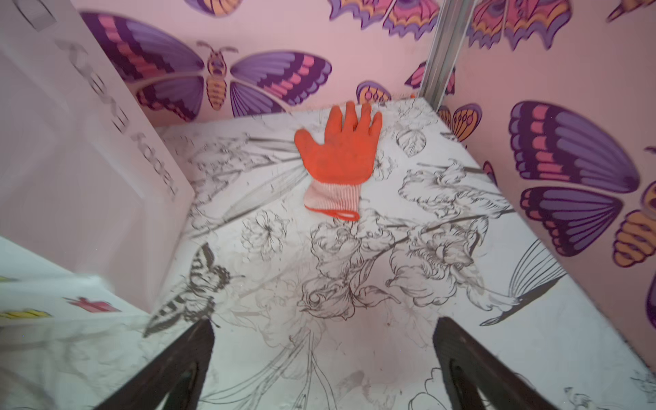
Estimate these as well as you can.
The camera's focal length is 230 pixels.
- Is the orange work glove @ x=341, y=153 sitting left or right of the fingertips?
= right
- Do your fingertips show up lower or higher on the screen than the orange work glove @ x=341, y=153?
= lower
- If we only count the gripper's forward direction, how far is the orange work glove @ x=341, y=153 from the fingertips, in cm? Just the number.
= 25.9
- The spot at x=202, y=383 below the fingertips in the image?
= yes
